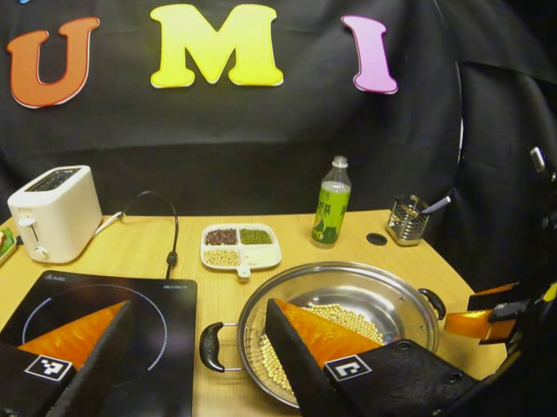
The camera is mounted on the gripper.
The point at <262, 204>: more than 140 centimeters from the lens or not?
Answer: no
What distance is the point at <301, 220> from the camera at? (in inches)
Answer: ~25.1 inches
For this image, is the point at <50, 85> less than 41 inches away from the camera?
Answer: yes
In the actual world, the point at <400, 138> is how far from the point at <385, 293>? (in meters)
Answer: ~0.591 meters
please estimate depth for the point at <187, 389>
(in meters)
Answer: ~0.189 meters
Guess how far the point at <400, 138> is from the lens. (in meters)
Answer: ~0.744 meters
